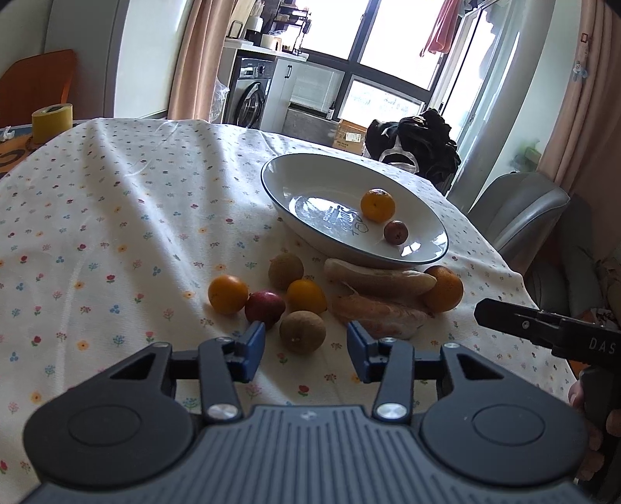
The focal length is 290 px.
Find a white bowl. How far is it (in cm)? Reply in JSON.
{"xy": [315, 193], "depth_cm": 33.6}
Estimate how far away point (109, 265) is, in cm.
17.8
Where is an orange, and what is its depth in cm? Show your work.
Position in the image: (227, 293)
Opposite edges: (228, 275), (228, 314)
Size in pixels = 314 - 275 = 39 px
Real size ≈ 2.5 cm
Distance from the camera = focal length × real size / size in pixels = 290 × 2.5 / 39 = 18.6 cm
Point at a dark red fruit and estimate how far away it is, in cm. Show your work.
Position in the image: (395, 232)
Opposite edges: (396, 220), (396, 244)
Size in pixels = 244 - 220 = 24 px
Real size ≈ 2.6 cm
Distance from the camera = focal length × real size / size in pixels = 290 × 2.6 / 24 = 31.4 cm
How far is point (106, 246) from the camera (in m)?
0.191
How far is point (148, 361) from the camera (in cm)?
8.1
